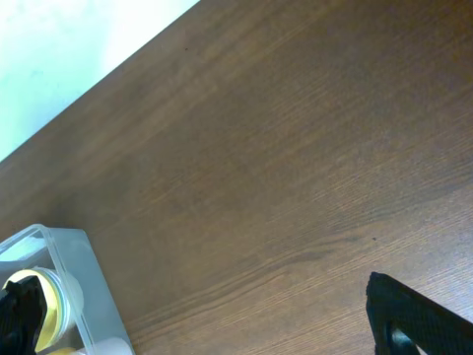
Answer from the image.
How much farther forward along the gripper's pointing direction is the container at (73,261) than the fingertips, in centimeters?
30.1
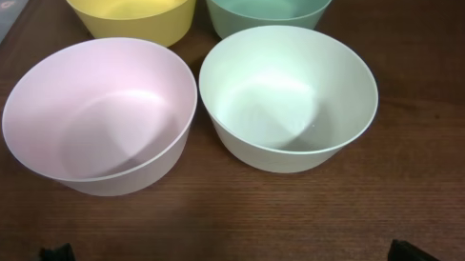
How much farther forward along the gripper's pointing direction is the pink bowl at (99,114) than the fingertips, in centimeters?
16.0
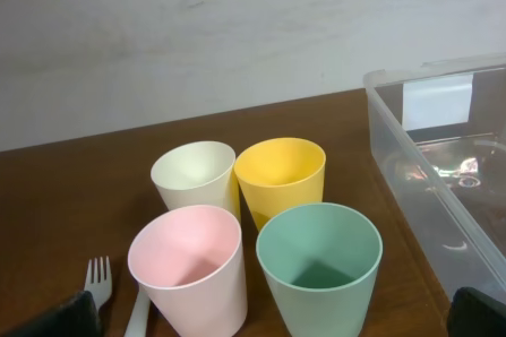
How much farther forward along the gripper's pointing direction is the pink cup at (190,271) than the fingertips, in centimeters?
15.9
